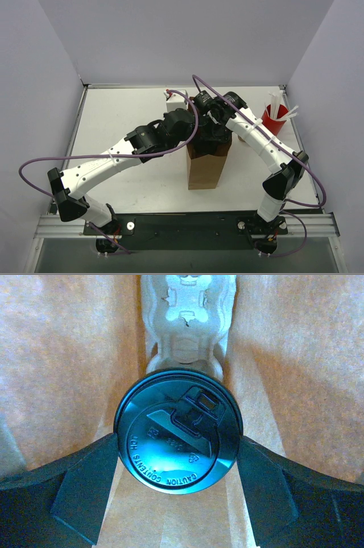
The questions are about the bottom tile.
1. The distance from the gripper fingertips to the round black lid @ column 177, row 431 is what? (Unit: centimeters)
Approximately 0.8 centimeters.
